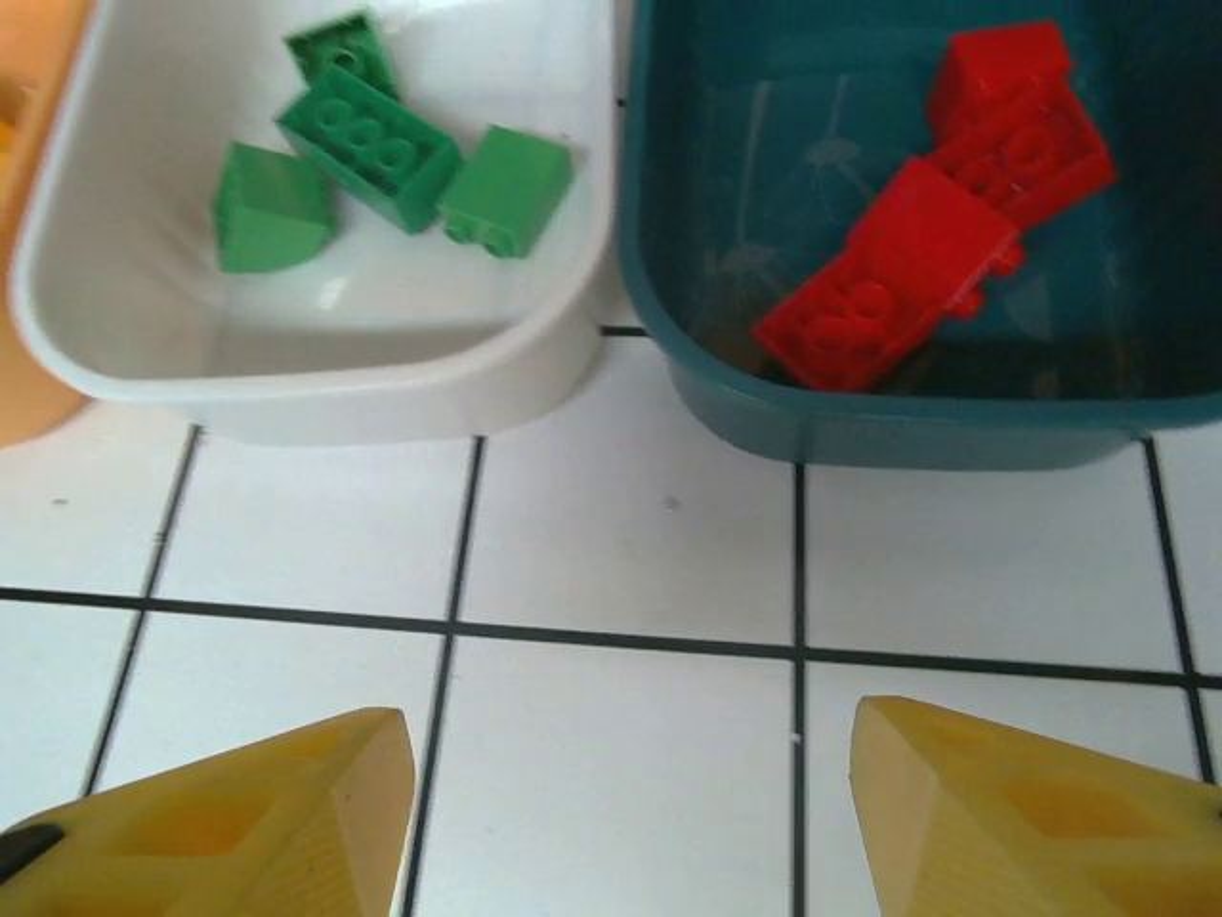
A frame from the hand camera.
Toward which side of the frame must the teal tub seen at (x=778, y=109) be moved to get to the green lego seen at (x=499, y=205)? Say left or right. left
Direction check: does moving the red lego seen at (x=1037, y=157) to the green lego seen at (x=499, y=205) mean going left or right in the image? left
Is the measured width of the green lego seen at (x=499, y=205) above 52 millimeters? no
